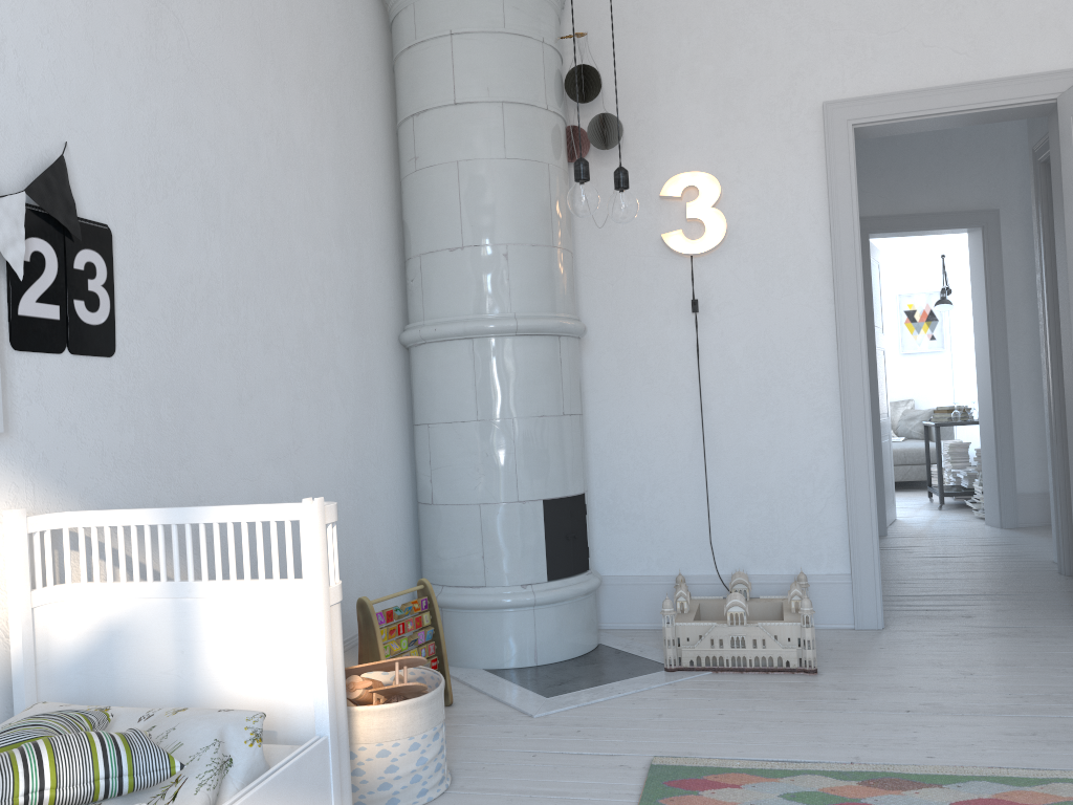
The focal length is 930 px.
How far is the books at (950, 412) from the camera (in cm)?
787.3
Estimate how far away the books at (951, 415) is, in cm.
787.4
